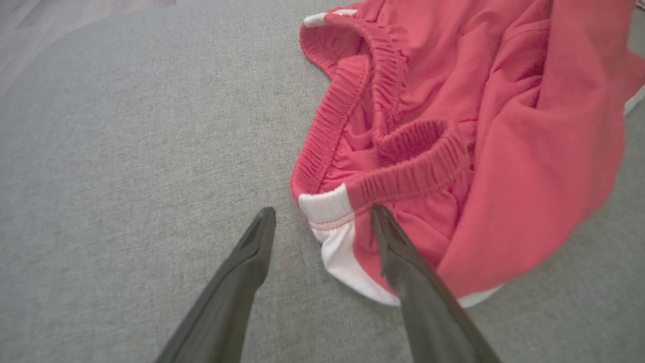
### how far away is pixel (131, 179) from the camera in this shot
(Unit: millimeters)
around 131 millimeters

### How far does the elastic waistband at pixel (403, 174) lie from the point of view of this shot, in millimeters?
around 98 millimeters

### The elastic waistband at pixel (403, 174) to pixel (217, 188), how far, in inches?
around 3.6 inches

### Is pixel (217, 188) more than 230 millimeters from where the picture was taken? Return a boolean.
false

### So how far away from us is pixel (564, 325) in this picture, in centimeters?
around 10.1 centimeters

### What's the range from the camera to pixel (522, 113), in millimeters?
around 104 millimeters

